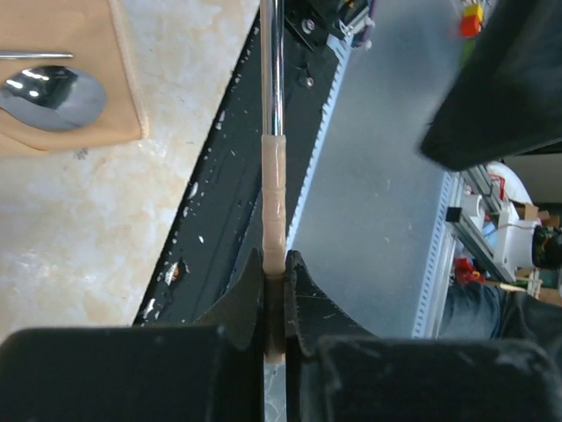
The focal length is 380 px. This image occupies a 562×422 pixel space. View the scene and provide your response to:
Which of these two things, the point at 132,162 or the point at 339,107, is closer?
the point at 132,162

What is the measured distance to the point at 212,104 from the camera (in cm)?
30.8

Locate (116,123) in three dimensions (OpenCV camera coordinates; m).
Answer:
(-0.101, -0.053, 0.230)

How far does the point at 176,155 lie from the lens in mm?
286

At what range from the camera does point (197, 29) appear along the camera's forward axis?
11.62 inches

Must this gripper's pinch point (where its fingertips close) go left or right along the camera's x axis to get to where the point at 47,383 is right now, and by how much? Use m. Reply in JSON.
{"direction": "left", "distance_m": 0.018}

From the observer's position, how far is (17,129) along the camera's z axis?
197 mm

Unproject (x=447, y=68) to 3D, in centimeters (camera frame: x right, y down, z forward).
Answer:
(29.9, -25.7, 68.1)

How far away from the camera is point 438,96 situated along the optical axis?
2.140 ft

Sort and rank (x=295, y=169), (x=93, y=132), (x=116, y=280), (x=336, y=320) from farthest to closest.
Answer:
1. (x=295, y=169)
2. (x=116, y=280)
3. (x=93, y=132)
4. (x=336, y=320)

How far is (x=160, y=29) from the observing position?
0.890 feet

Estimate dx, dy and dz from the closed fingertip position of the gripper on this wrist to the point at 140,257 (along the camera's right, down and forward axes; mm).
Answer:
(-99, 13, 118)

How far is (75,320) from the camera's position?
0.775 feet

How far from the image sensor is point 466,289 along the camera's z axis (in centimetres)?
92.8

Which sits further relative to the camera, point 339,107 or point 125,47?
point 339,107

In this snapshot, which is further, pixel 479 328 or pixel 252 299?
pixel 479 328

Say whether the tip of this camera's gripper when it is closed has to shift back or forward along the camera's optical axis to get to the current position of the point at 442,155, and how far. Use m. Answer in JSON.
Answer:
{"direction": "back", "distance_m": 0.052}

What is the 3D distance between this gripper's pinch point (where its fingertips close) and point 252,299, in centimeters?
5.5

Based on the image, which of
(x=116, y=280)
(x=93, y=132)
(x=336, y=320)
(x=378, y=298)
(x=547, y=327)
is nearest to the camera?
(x=336, y=320)

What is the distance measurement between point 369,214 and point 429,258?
0.737 feet

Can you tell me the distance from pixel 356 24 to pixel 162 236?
33.6 centimetres

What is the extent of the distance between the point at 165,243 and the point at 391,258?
14.18 inches

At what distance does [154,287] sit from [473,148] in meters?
0.241

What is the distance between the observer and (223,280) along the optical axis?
0.320 m

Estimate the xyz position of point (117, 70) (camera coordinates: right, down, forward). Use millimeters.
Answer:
(-101, -86, 231)

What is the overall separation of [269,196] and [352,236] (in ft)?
1.207

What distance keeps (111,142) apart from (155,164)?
0.045 meters
